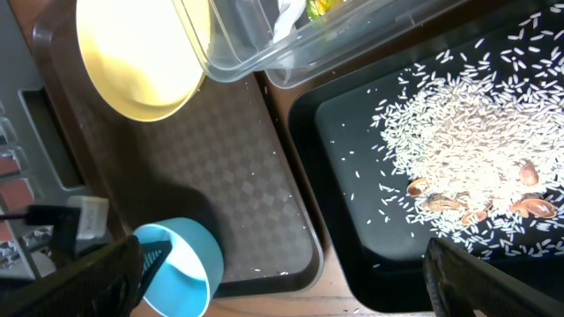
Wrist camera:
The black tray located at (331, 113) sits 17.2 centimeters from the gripper's fingertips.
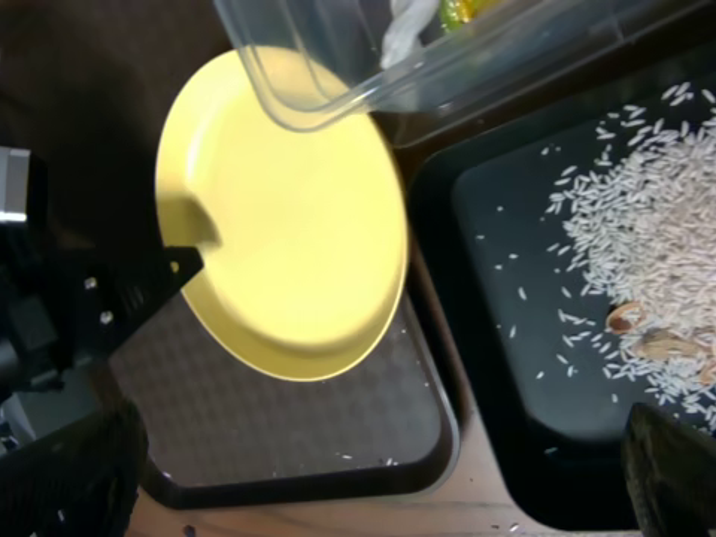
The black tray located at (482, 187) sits 17.2 centimeters from the gripper's fingertips.
